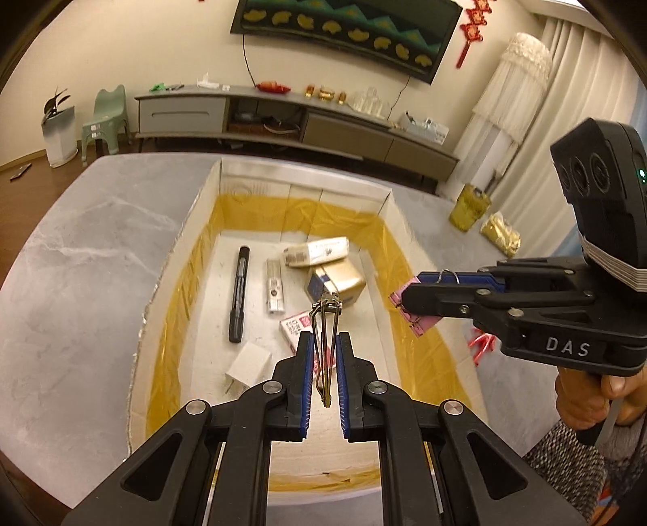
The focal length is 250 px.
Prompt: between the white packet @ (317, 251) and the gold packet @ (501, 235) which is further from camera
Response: gold packet

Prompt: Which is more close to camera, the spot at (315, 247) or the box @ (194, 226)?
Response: box @ (194, 226)

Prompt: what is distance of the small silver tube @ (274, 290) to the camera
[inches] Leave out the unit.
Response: 11.5

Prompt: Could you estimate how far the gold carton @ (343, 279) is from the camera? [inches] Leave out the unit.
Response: 11.1

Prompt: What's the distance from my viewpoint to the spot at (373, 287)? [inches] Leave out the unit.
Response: 13.5

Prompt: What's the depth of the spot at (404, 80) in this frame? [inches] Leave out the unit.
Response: 54.0

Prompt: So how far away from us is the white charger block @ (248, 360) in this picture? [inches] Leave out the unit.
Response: 8.6

